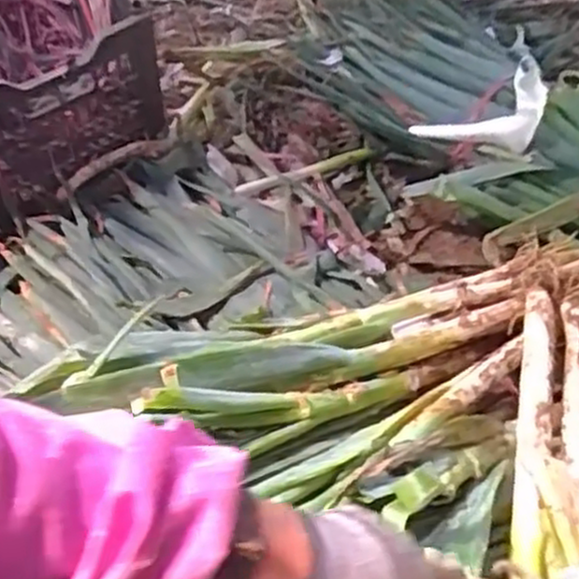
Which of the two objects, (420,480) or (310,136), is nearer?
(420,480)

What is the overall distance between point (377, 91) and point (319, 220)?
0.26 m

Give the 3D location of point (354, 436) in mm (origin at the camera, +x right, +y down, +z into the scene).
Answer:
(61, 143, 731)

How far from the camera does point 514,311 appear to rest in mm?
859

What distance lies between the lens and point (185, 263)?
1012 mm

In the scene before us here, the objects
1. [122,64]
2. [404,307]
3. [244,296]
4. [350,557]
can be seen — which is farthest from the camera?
[122,64]

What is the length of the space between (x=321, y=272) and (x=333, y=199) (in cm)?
22.6

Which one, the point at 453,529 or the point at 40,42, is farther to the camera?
the point at 40,42

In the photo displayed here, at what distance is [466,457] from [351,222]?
548 mm

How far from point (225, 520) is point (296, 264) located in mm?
666

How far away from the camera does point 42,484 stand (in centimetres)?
34.1

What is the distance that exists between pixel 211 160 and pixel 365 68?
0.32 metres

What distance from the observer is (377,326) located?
825 millimetres

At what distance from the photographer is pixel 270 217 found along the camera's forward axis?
44.53 inches

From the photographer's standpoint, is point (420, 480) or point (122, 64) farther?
point (122, 64)

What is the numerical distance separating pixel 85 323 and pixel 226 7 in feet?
3.10

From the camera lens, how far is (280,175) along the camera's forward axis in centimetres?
119.2

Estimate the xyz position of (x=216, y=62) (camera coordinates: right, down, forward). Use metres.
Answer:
(-0.125, -0.376, 1.277)

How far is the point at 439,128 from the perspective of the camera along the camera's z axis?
1.21 m

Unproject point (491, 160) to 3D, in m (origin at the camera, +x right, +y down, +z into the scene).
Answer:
(0.293, -0.187, 1.168)

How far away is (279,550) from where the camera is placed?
1.284ft

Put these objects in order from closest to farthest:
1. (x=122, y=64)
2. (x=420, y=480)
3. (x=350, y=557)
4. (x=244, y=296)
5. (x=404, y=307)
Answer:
(x=350, y=557)
(x=420, y=480)
(x=404, y=307)
(x=244, y=296)
(x=122, y=64)

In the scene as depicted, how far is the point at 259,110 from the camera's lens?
1242 mm
